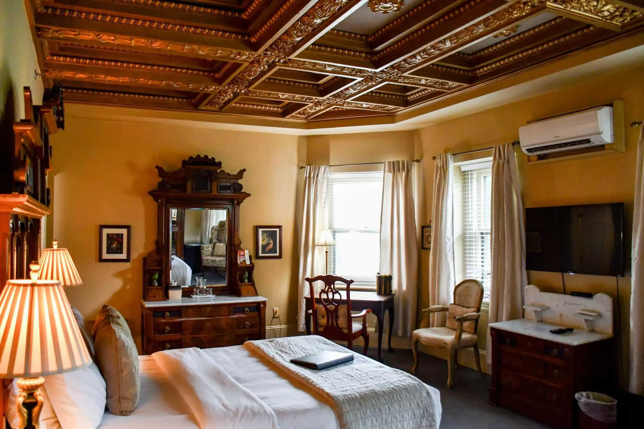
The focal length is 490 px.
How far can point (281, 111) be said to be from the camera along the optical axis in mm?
6043

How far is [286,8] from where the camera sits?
128 inches

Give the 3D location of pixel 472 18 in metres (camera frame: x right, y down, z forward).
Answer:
(1.00, -1.30, 3.24)

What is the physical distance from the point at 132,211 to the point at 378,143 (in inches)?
123

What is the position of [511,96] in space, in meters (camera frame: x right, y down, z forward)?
(1.82, -1.13, 4.70)

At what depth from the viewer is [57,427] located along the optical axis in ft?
7.15

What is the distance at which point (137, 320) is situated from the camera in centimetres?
557

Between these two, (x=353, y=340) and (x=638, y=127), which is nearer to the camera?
(x=638, y=127)

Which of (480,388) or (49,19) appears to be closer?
(49,19)

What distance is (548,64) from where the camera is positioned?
4.00m

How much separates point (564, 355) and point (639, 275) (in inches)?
30.9

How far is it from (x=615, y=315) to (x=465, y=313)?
1.48 m

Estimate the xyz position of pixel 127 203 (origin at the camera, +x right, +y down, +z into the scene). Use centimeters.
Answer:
(-223, -12, 562)

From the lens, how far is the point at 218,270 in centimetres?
590

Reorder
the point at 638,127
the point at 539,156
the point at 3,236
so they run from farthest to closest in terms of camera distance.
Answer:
1. the point at 539,156
2. the point at 638,127
3. the point at 3,236

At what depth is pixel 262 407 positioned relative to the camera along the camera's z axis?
8.14 feet

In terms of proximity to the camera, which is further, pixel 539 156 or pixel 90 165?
pixel 90 165

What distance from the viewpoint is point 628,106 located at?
386 centimetres

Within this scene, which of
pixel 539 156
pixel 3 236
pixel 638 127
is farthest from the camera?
pixel 539 156

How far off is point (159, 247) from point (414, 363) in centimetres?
316

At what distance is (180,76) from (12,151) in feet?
7.92

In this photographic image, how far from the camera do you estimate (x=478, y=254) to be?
5.46 metres

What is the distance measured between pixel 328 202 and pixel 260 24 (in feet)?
10.6
